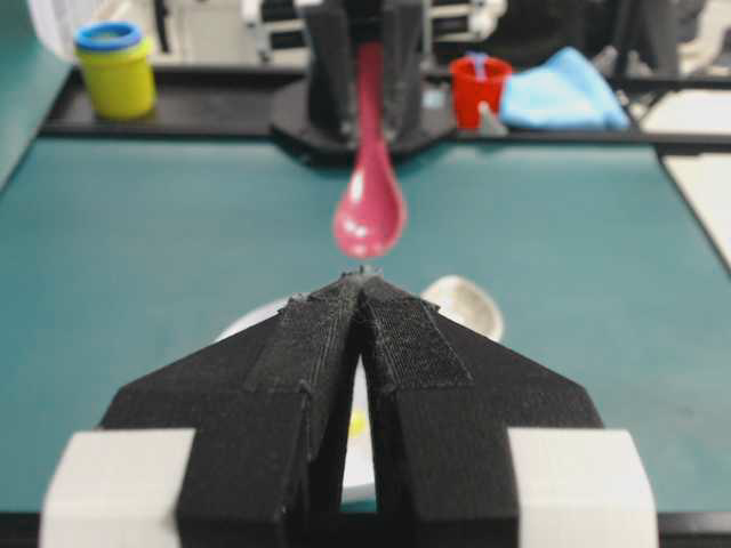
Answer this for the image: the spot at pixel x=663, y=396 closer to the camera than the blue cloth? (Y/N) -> Y.
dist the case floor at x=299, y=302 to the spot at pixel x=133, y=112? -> Can't see any case floor.
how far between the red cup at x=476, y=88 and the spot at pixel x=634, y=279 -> 30.6 centimetres.
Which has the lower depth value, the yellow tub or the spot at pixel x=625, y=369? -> The spot at pixel x=625, y=369.
